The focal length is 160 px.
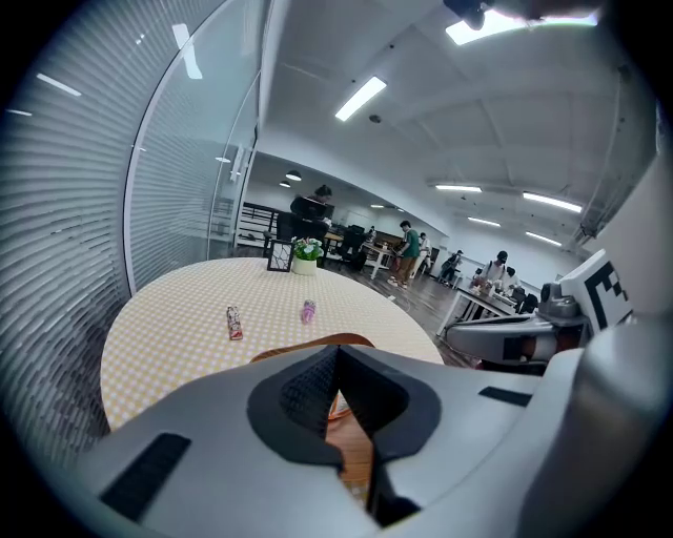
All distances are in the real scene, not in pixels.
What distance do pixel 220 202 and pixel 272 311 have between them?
163.3 centimetres

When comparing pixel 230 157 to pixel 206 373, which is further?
pixel 230 157

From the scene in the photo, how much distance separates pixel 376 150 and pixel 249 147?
2992 mm

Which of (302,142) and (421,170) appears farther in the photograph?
(421,170)

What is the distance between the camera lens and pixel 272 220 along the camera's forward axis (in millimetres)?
3453

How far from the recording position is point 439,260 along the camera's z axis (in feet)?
18.144

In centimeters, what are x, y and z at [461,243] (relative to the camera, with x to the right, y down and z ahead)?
(465.4, -96.3, 501.3)

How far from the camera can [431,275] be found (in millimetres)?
5794

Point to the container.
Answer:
(291, 345)

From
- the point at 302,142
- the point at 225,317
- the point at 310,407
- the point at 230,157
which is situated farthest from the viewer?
the point at 302,142

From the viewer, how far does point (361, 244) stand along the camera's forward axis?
140.00 inches

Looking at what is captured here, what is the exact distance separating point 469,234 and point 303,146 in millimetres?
6147

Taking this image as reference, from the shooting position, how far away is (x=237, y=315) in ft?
1.181

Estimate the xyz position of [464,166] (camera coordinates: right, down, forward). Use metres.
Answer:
(3.231, -2.605, 2.952)

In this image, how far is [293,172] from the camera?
3.957m

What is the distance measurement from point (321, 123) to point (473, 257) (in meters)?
6.322

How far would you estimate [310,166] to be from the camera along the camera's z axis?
124.17 inches

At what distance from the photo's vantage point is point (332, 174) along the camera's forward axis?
11.154ft
